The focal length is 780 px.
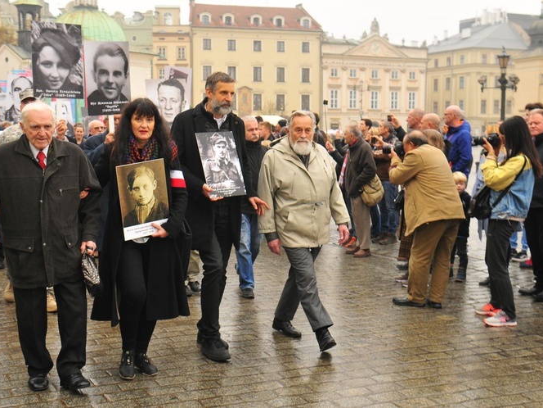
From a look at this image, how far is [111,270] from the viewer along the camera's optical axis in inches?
228

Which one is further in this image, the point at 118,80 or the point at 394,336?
the point at 118,80

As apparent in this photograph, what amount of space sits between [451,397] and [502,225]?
105 inches

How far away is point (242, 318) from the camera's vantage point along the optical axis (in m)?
7.86

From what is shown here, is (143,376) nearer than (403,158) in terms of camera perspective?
Yes

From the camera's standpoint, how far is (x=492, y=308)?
802 centimetres

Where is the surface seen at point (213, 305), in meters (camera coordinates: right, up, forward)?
(-0.48, -0.84, 6.48)

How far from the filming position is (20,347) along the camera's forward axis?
669 cm

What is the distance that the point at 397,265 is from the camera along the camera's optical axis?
10.9 m

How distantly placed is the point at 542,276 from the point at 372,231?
514cm

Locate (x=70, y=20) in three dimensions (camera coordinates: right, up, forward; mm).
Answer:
(-16182, 14732, 62991)

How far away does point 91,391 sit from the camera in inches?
219

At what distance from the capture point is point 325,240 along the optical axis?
686cm

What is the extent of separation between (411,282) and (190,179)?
3149 mm

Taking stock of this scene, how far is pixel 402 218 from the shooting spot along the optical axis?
380 inches

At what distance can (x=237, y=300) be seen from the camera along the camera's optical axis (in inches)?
345

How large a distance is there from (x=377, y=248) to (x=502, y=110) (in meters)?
16.3

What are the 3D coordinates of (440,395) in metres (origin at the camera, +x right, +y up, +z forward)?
(1.19, -1.35, 5.55)

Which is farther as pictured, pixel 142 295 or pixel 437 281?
pixel 437 281

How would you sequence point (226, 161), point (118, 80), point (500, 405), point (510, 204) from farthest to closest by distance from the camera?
point (118, 80) > point (510, 204) > point (226, 161) > point (500, 405)

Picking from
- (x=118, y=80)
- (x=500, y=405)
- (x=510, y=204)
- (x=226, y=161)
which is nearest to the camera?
(x=500, y=405)

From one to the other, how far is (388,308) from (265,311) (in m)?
1.33

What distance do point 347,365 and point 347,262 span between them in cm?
523
